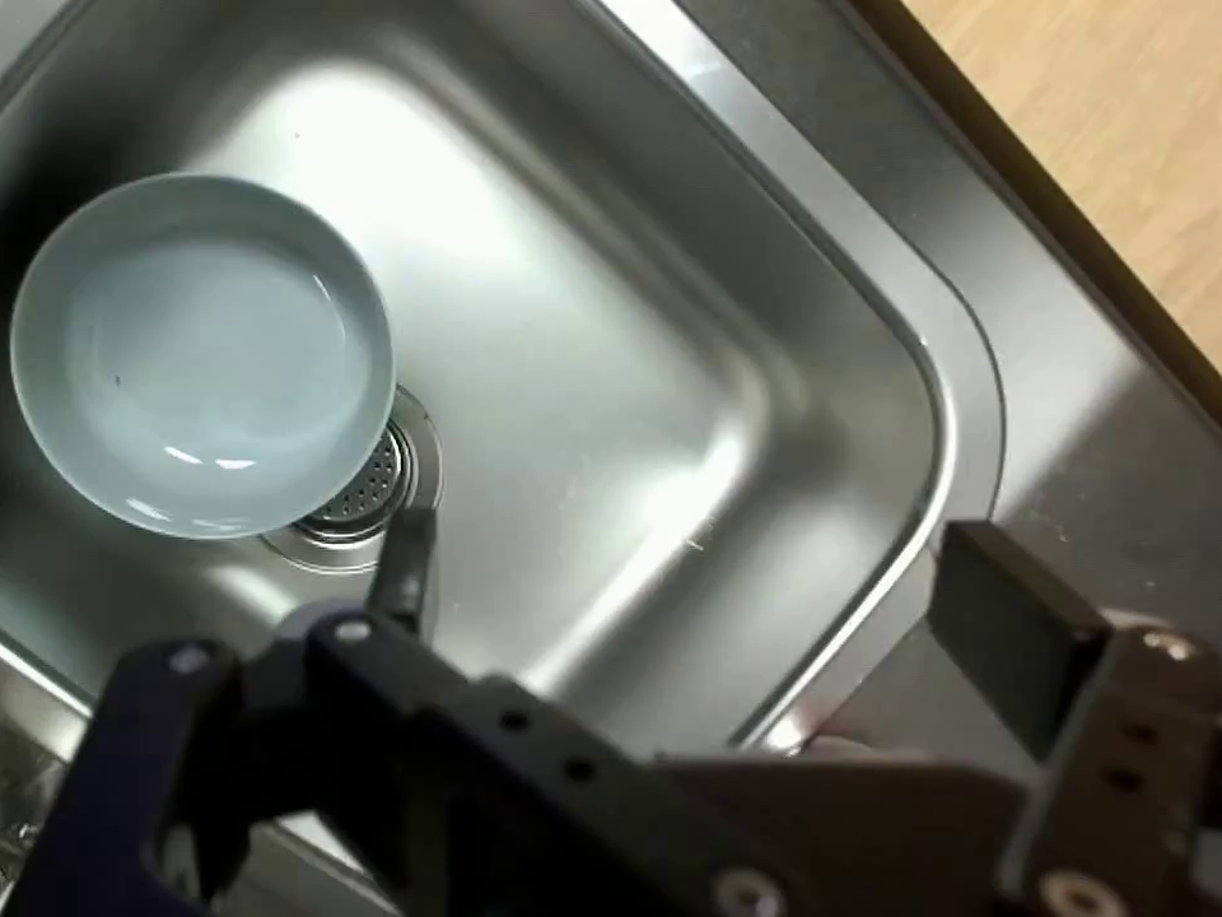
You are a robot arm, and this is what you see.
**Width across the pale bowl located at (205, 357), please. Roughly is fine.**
18 centimetres

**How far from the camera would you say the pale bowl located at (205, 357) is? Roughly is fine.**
52 centimetres

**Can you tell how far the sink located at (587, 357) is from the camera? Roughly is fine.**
55 centimetres

